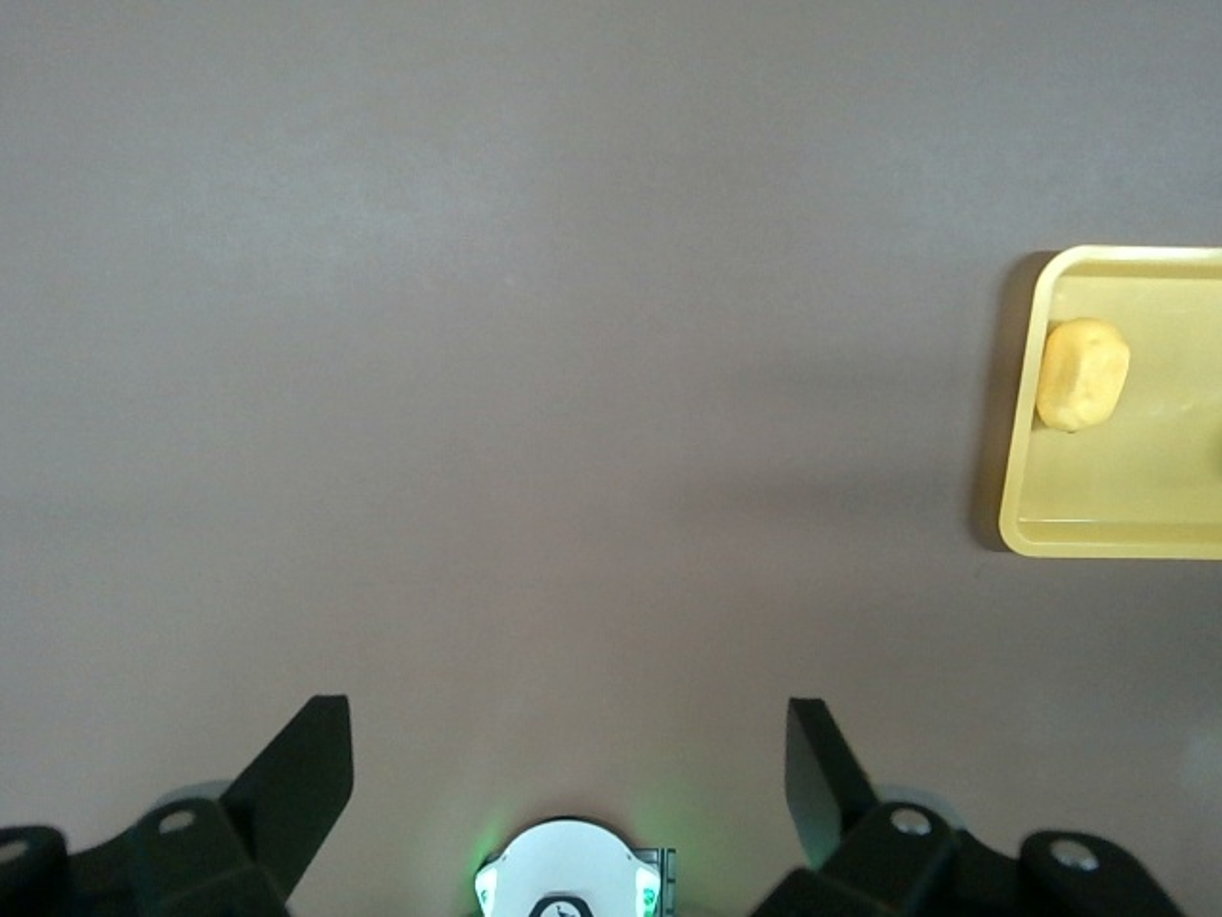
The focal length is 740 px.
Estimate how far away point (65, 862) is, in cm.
10.2
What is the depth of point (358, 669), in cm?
68.3
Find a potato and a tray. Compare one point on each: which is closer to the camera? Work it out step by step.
Potato: pixel (1083, 373), depth: about 57.9 cm
Tray: pixel (1117, 505), depth: about 65.2 cm
Compare the depths: 57.9 < 65.2
Answer: potato
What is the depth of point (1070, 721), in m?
0.69
